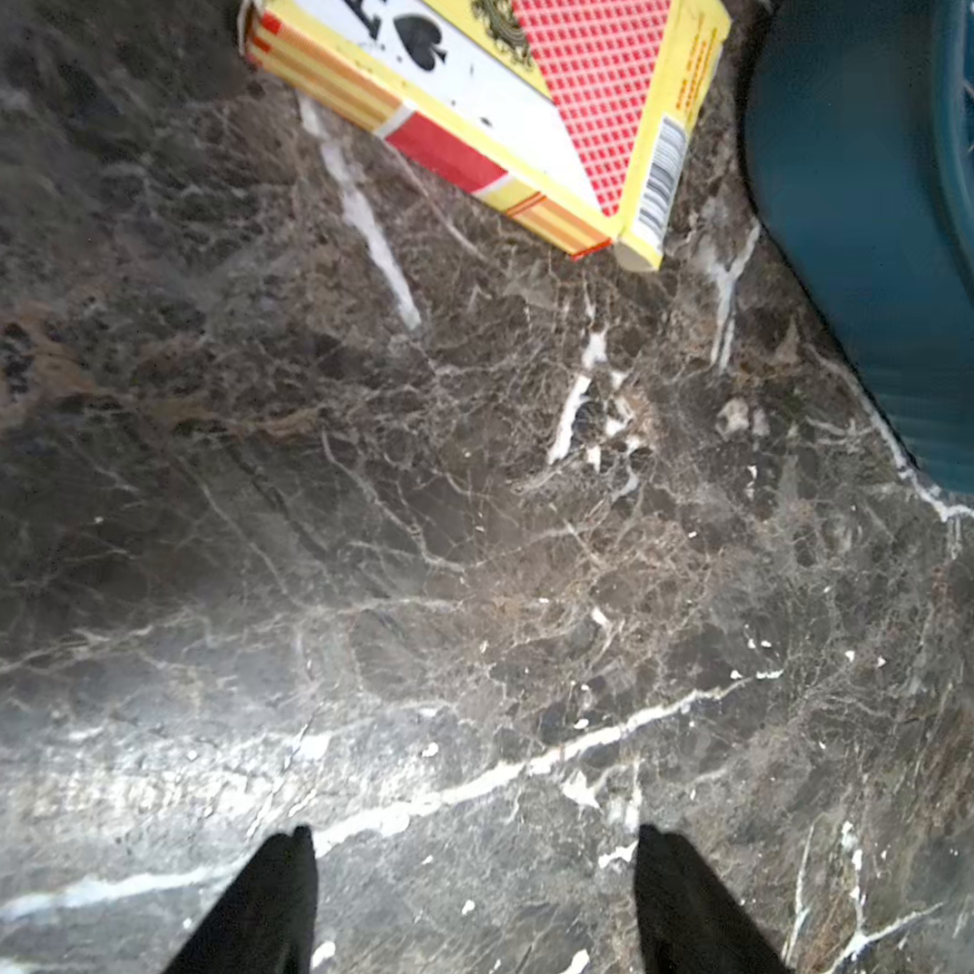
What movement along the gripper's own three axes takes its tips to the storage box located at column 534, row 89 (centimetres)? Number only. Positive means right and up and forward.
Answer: 1.2, 10.6, 9.8
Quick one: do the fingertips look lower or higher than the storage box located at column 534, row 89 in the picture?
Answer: lower
